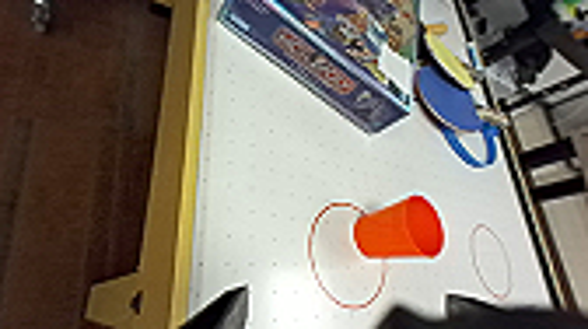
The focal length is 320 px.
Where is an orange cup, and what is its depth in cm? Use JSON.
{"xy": [397, 232], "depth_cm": 34.8}
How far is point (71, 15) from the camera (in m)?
1.09
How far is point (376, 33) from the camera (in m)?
0.47
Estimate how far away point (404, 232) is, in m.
0.34
